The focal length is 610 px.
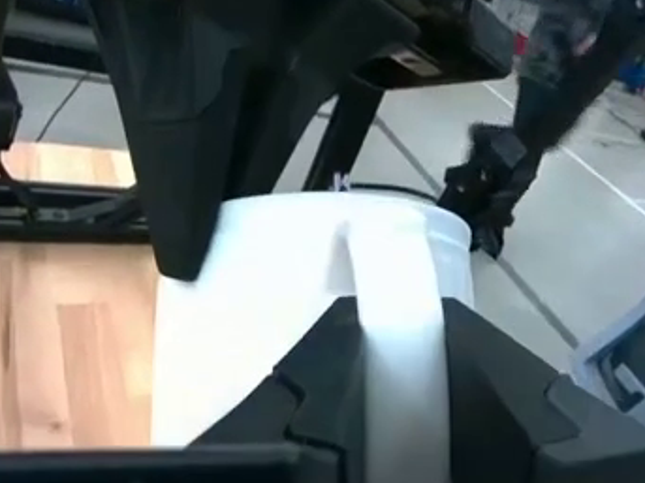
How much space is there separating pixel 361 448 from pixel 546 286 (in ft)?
9.88

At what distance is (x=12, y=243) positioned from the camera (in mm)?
564

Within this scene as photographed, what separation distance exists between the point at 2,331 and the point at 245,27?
0.44 m

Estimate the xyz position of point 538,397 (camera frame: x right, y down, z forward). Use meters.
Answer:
(0.024, 0.018, 0.068)

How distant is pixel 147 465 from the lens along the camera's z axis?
0.04 meters

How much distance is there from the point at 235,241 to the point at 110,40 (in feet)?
0.18

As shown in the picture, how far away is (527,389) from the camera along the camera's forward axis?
0.07m

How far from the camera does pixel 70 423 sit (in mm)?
449

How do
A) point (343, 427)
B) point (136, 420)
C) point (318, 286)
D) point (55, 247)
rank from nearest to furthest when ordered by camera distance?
point (343, 427), point (318, 286), point (136, 420), point (55, 247)

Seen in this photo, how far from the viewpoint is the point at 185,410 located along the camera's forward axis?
0.467 feet

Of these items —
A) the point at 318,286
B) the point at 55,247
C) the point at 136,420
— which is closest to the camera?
the point at 318,286

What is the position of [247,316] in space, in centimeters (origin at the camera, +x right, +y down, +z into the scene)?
(-1.6, 1.6, 13.2)

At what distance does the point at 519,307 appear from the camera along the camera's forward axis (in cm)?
265.9

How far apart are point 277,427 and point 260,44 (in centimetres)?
10.4

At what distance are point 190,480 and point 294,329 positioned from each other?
88 mm

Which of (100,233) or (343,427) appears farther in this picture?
(100,233)

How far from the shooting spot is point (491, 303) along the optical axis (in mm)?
2588

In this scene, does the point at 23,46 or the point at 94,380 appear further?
the point at 23,46

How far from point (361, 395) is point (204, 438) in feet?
0.09

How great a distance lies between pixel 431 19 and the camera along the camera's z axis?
0.18m

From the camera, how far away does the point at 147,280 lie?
59.1 centimetres

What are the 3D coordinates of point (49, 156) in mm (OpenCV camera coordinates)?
(-299, -93, 672)

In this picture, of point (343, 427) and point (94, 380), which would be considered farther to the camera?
point (94, 380)
